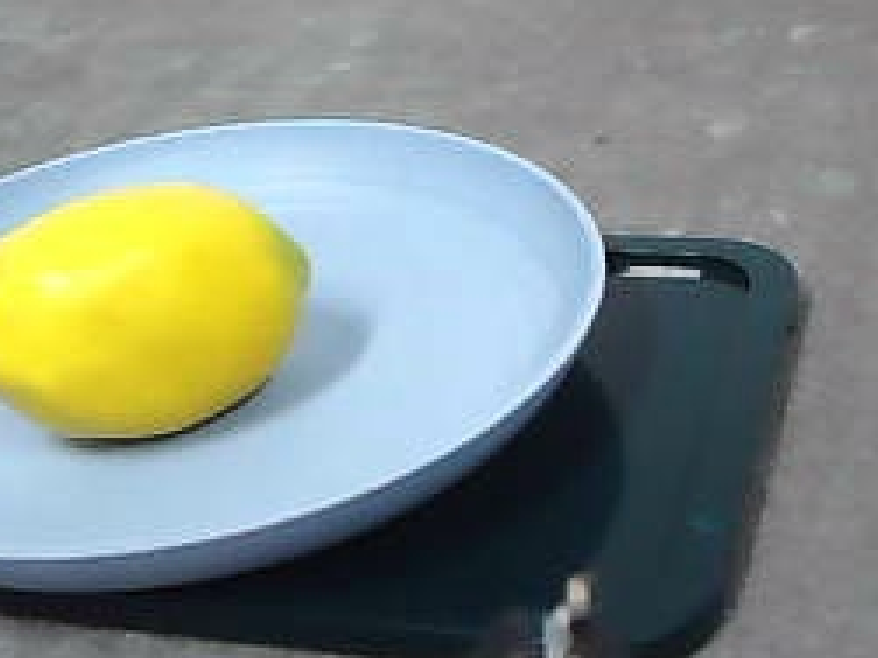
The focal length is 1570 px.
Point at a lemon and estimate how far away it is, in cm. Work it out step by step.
Position in the image: (124, 316)
Opposite edges: (131, 187), (131, 435)
Size in the image = 435 - 187 = 248 px
Physical size ≈ 5.6 cm
Distance = focal length * physical size / size in the image = 1570 * 5.6 / 248 = 35.5 cm
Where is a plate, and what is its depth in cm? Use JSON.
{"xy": [459, 264], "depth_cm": 41.1}
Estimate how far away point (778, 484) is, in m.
0.349
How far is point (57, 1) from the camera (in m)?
0.666
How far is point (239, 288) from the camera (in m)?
0.351
